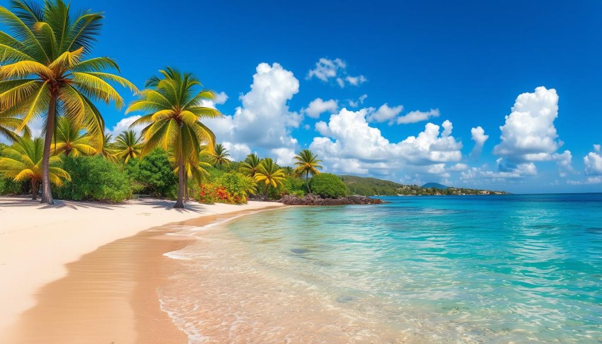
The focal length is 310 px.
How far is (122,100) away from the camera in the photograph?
58.5 ft

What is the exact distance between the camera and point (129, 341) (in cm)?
335

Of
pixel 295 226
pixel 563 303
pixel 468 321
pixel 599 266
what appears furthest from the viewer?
pixel 295 226

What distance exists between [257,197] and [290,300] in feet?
194

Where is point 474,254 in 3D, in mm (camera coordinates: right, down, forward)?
(5345, 2550, 9484)

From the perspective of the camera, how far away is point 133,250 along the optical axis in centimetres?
891

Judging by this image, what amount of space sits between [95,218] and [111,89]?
23.3 feet

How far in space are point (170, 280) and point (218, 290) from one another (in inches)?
47.4

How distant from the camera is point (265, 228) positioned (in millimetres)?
16188

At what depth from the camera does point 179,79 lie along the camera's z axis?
2519 centimetres

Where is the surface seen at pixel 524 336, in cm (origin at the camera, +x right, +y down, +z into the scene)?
(289, 212, 399)

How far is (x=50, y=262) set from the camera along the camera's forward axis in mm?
6715

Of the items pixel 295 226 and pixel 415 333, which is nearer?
pixel 415 333

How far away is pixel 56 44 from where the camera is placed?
1698cm

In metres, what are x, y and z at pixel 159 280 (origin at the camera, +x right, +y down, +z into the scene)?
(-2.75, 2.10, 5.99)

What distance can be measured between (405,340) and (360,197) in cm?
6242

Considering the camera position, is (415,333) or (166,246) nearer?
(415,333)

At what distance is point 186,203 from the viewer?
33094mm

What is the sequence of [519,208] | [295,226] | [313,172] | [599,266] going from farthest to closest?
1. [313,172]
2. [519,208]
3. [295,226]
4. [599,266]

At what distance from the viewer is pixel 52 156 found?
20953 millimetres

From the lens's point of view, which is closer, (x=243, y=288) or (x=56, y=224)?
(x=243, y=288)

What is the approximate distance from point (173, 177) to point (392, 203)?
1942 inches

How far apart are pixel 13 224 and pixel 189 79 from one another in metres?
17.3
